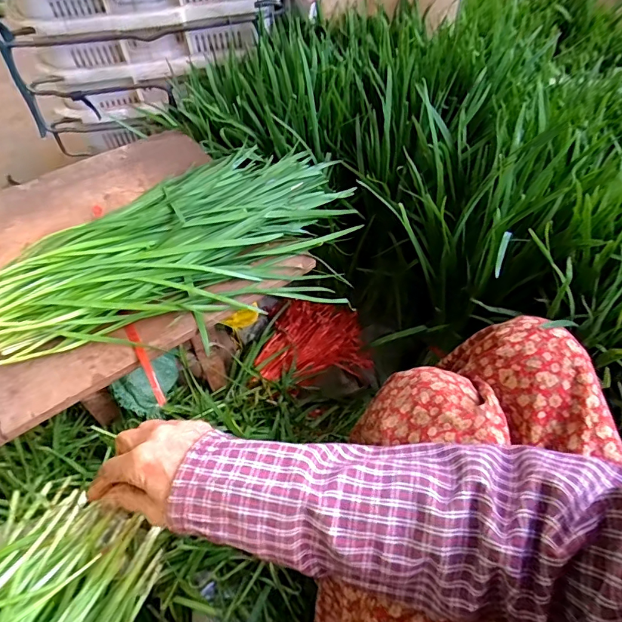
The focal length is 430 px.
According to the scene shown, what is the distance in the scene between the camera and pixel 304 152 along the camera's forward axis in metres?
0.737

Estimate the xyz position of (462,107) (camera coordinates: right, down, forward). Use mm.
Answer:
(234, -314, 667)

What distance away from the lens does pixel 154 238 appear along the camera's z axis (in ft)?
1.672

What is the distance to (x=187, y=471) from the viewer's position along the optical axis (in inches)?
12.06

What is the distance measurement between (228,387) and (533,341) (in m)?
0.551

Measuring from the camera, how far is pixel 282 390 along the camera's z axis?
793 mm

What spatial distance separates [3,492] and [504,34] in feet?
3.413

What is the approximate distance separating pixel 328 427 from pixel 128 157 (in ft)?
1.840

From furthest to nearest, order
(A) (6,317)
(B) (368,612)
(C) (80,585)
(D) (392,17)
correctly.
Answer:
(D) (392,17) > (A) (6,317) > (B) (368,612) > (C) (80,585)

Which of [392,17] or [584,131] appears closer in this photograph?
[584,131]

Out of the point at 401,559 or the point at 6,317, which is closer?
the point at 401,559

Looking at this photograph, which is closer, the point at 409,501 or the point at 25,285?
the point at 409,501

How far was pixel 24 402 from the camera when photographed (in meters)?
0.453

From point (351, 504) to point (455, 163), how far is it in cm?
53.9

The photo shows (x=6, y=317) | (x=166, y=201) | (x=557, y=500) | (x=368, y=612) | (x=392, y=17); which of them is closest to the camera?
(x=557, y=500)

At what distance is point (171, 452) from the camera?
1.052 ft

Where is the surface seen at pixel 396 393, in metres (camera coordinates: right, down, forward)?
(0.082, 0.080, 0.418)

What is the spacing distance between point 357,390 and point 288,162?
0.416 metres

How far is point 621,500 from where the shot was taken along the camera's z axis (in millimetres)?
247

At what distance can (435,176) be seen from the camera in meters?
0.645

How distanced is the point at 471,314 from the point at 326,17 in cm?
60.6

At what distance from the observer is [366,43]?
2.539 ft

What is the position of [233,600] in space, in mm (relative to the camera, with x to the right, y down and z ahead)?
(-93, 347, 518)
